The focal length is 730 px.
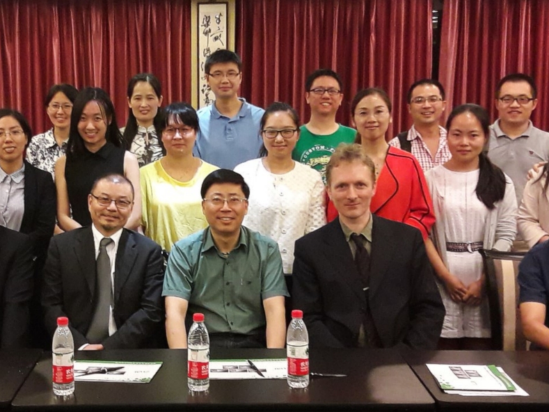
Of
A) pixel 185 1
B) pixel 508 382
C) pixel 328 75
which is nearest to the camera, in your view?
pixel 508 382

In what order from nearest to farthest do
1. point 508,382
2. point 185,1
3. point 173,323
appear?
point 508,382
point 173,323
point 185,1

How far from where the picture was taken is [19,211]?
2.86 m

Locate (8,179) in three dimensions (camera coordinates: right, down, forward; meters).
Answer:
(-1.09, -0.11, 2.87)

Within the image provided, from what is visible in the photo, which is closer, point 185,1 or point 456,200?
point 456,200

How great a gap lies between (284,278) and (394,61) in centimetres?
329

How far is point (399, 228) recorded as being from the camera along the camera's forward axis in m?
2.50

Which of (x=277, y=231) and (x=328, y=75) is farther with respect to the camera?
(x=328, y=75)

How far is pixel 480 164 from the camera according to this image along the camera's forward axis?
295 cm

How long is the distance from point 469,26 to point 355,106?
277cm

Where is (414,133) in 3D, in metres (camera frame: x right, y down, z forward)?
(0.63, -0.33, 3.45)

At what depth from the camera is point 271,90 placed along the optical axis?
5.52m

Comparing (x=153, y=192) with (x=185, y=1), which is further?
(x=185, y=1)

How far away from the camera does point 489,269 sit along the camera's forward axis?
107 inches

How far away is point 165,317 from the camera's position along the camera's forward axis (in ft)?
8.20

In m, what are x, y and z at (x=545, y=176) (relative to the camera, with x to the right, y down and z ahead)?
(1.03, -0.11, 2.95)

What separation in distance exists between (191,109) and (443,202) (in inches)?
41.3

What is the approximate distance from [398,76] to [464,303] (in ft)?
9.91

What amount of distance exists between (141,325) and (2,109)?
3.81 feet

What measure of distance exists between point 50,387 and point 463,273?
1.74 meters

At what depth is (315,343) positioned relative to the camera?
2387 millimetres

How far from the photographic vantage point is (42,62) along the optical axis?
5347 millimetres

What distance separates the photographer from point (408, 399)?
67.1 inches
